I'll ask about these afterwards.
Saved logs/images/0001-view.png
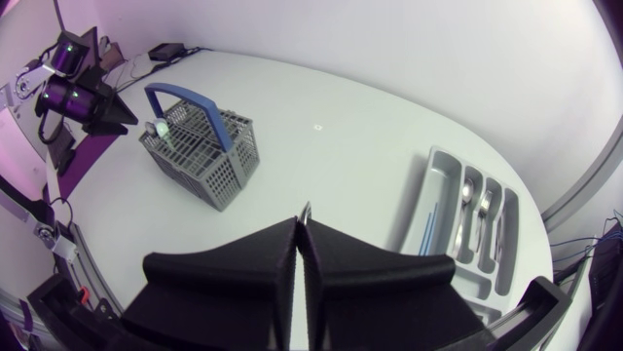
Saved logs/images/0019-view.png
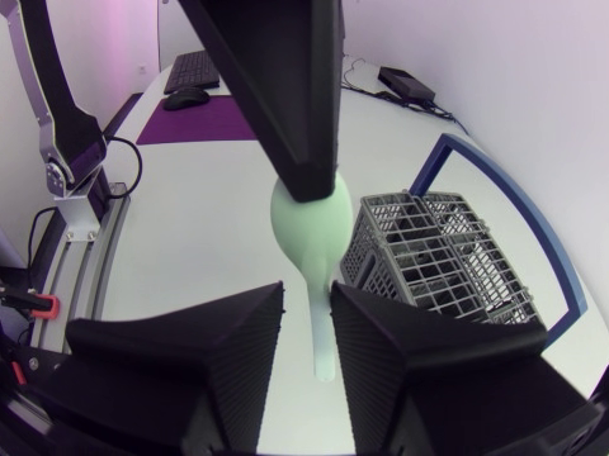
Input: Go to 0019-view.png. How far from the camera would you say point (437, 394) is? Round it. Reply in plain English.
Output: It's 4 centimeters away.
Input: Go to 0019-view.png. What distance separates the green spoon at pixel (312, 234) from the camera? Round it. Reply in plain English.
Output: Roughly 8 centimeters from the viewpoint.
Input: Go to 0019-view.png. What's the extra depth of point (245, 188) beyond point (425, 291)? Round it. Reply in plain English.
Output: Point (245, 188) is farther by 24 centimeters.
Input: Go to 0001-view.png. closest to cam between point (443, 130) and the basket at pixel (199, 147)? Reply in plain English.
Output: The basket at pixel (199, 147), I think.
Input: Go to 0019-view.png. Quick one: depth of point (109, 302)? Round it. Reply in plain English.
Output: Approximately 29 centimeters.
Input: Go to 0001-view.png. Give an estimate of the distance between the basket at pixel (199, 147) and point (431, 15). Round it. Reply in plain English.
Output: Somewhere around 63 centimeters.
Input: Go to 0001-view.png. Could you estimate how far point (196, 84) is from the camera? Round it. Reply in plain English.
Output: 71 centimeters from the camera.
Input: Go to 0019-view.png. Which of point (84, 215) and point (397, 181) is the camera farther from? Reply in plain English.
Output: Point (397, 181).
